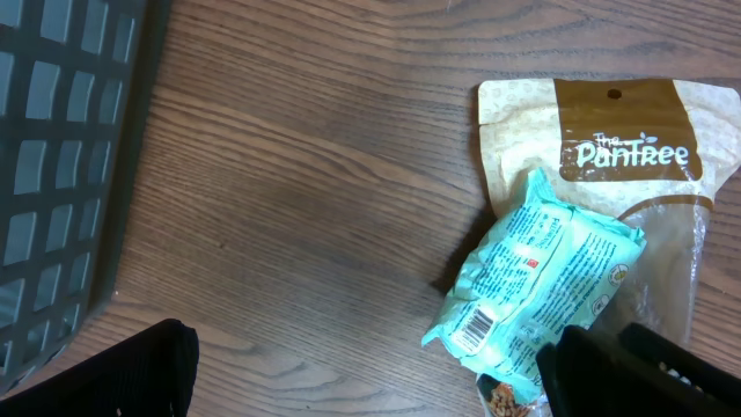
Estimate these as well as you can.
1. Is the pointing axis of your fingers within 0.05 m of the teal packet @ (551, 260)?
No.
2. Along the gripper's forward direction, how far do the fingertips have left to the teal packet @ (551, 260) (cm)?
The teal packet @ (551, 260) is 10.3 cm ahead.
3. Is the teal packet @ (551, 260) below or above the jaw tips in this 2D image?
The teal packet @ (551, 260) appears above the jaw tips in the 2D image.
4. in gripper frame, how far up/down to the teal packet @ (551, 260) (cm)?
Go 4.4 cm down.
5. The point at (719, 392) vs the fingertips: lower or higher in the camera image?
The point at (719, 392) is lower in the camera image.
